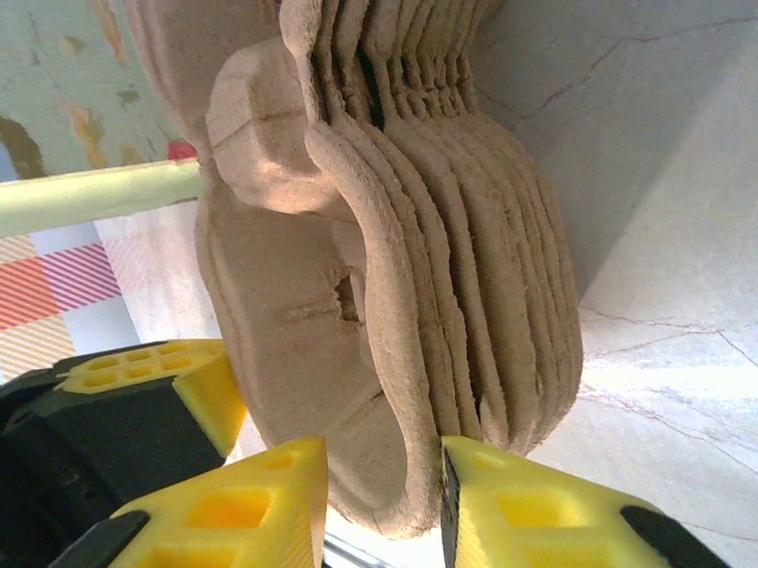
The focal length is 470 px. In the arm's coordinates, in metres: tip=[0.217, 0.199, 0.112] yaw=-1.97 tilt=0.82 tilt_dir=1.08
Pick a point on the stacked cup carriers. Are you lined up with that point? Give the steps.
Stacked cup carriers: pixel (391, 237)
Where the gripper would land if lowered straight down: (598, 309)
Error right in the image ≈ -0.004 m
Error up in the image ≈ 0.044 m
Image right, in the arm's axes = (cos(yaw), sin(yaw)) = (cos(-1.97), sin(-1.97)) = (-0.389, -0.921)
Image up, in the arm's axes = (-sin(yaw), cos(yaw)) = (0.921, -0.389)
Move = error right × image right + error up × image up = -0.004 × (-0.389, -0.921) + 0.044 × (0.921, -0.389) = (0.042, -0.013) m
New position = tip + move = (0.217, 0.199) + (0.042, -0.013) = (0.259, 0.186) m
Distance to move = √(0.042² + (-0.013)²) = 0.044 m
Lined up (within 0.02 m)? 0.044 ≥ 0.02, so no
